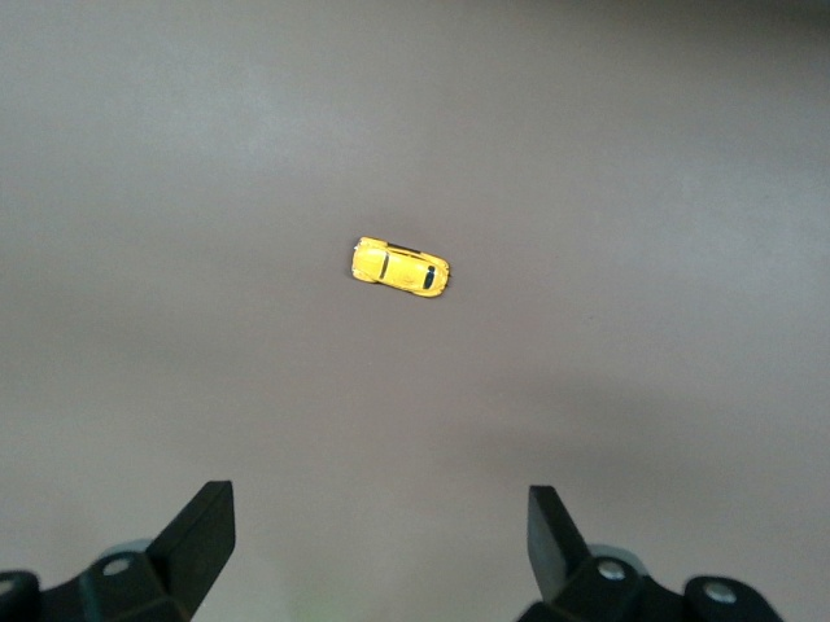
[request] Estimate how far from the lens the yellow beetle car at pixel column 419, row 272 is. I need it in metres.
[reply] I'd estimate 0.538 metres.
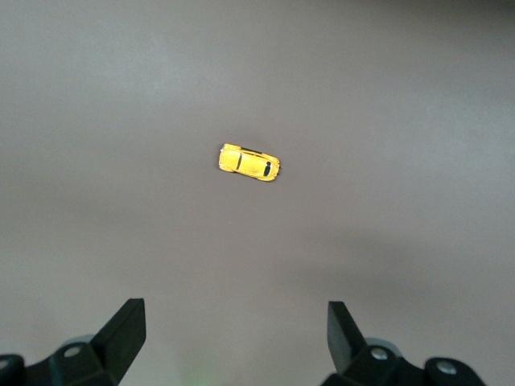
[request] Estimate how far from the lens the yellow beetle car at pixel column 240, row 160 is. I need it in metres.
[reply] I'd estimate 0.532 metres.
